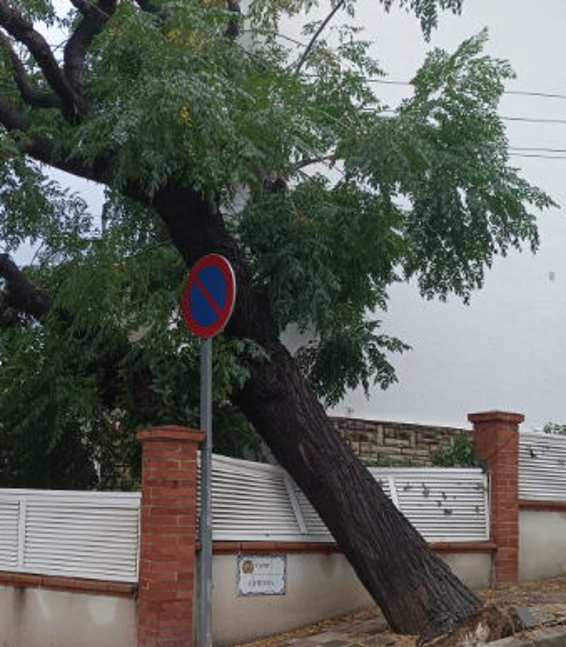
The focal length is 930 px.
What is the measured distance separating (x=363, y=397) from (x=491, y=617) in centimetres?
491

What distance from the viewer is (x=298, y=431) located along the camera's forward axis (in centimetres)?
741

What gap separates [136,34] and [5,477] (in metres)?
4.56

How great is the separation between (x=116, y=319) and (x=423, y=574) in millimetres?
3154

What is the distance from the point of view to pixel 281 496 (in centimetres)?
765

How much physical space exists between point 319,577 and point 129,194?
362 cm

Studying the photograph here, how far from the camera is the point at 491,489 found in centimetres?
907

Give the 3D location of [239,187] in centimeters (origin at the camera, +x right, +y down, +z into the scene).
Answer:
(-41, -127, 869)

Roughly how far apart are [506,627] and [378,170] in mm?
3769

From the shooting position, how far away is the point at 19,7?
819cm

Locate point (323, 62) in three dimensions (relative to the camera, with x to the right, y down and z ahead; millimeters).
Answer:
(430, -2848, 10216)

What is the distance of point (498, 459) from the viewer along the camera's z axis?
910 centimetres

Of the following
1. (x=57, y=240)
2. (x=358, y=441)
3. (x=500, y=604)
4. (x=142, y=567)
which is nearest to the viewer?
(x=142, y=567)

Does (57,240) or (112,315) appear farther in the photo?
(57,240)

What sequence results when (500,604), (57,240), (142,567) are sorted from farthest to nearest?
(57,240)
(500,604)
(142,567)

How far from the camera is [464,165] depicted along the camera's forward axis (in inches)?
318

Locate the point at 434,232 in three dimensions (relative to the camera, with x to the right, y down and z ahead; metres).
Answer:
(1.41, -0.85, 8.79)

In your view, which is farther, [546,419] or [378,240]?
[546,419]

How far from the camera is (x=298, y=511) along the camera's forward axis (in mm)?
7691

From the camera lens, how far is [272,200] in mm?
8154

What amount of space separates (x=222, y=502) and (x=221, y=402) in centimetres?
119

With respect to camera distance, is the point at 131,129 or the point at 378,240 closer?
the point at 131,129

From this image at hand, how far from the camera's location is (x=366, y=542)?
7151mm
